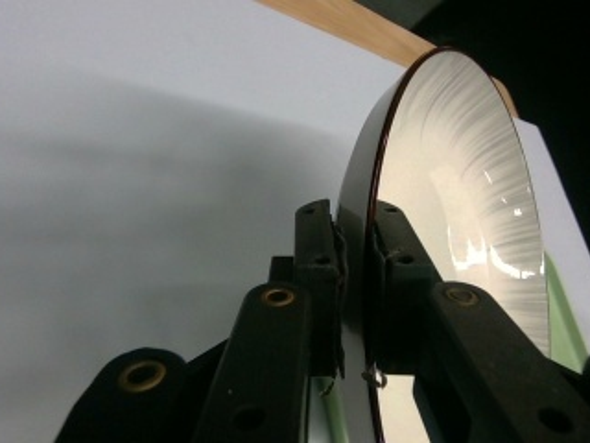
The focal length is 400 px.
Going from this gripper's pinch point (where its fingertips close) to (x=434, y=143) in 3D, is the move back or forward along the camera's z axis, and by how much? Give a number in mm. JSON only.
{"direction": "forward", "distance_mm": 70}

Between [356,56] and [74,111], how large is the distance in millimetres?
263

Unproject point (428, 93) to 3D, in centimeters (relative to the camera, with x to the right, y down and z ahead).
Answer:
(5.5, -5.3, 16.3)

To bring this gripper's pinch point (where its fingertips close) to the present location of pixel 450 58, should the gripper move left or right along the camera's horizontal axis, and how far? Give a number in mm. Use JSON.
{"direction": "right", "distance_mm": 48}

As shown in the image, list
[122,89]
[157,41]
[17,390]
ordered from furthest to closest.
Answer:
[157,41] → [122,89] → [17,390]

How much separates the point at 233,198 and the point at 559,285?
0.420 m

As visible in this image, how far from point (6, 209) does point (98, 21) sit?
4.66 inches

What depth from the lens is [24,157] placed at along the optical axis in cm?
17.5

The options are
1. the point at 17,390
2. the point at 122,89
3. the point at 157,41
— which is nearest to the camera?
the point at 17,390

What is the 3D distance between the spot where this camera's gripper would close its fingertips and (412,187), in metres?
0.086

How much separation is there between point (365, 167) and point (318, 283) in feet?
0.122

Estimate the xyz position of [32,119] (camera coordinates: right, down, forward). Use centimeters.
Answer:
(-11.8, -4.6, 18.2)

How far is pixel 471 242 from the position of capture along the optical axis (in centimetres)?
20.7

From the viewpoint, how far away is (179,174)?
0.713ft

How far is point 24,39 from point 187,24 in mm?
97

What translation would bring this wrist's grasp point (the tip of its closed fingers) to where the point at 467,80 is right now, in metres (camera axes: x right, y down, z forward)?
(0.061, -0.069, 0.057)

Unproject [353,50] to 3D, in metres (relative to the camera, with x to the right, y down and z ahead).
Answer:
(0.055, -0.160, 0.374)

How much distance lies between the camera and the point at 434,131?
0.179 metres

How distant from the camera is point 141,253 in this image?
0.190 m

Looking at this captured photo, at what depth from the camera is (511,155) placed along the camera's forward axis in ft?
0.655

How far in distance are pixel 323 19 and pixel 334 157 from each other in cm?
17.6

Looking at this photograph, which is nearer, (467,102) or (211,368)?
(211,368)

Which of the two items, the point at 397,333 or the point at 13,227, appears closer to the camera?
the point at 397,333

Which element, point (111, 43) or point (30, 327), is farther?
point (111, 43)

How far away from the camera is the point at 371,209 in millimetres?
94

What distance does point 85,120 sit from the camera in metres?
0.197

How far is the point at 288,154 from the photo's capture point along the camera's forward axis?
27.4 centimetres
